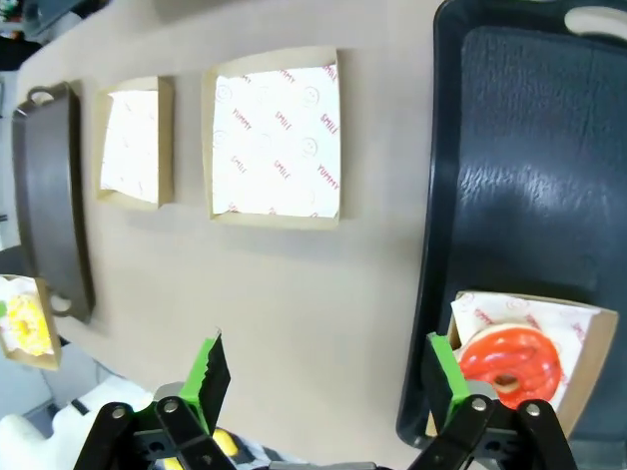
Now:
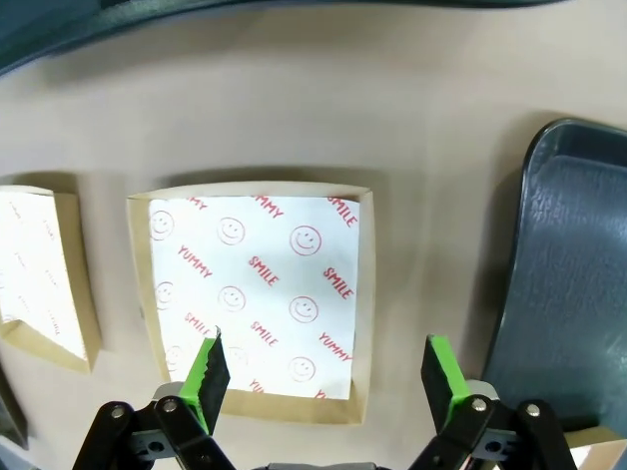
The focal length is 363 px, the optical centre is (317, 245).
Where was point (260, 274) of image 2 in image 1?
[281, 124]
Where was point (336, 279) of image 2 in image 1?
[328, 122]
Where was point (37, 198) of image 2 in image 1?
[146, 93]
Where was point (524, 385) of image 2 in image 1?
[490, 225]
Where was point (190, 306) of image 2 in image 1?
[236, 151]
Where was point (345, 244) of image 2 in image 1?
[333, 96]
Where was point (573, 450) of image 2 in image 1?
[548, 304]
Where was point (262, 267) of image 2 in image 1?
[282, 119]
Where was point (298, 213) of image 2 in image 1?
[305, 78]
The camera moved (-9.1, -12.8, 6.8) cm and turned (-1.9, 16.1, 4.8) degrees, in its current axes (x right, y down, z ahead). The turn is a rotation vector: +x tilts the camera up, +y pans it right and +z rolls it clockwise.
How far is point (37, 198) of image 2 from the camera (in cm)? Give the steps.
Same point in image 1: (146, 93)
Lens distortion: too large to triangulate
Estimated depth ≈ 21.4 cm
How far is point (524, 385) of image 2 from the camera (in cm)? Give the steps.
Same point in image 1: (490, 225)
Lens distortion: too large to triangulate
Estimated depth ≈ 20.9 cm
